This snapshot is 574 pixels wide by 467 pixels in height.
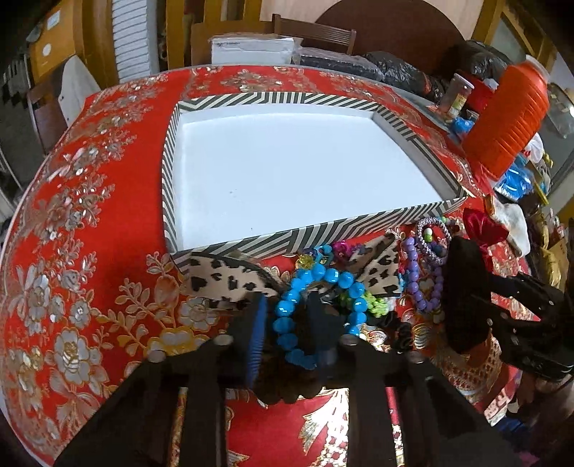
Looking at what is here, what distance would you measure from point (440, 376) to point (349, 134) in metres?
0.310

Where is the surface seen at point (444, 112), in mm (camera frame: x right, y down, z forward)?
(475, -391, 455)

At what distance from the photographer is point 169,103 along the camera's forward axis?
289mm

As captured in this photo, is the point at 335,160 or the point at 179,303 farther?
the point at 335,160

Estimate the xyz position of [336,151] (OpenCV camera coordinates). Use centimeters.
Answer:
(6.0, -11.1, 25.3)

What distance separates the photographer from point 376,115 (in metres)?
0.325

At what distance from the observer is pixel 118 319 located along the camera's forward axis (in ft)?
0.400

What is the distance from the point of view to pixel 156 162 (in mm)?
208

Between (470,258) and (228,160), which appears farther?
(228,160)

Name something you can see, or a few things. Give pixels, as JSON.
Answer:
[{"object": "blue bead bracelet", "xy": [287, 316]}]

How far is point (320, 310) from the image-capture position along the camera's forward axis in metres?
0.103

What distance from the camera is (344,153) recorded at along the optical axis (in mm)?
255

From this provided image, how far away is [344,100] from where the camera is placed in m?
0.293

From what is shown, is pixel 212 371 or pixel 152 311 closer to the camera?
pixel 212 371

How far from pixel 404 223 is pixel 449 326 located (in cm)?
11.1

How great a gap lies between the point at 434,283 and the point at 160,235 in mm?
254

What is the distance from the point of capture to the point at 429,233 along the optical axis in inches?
7.98

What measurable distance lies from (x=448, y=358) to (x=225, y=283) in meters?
0.202
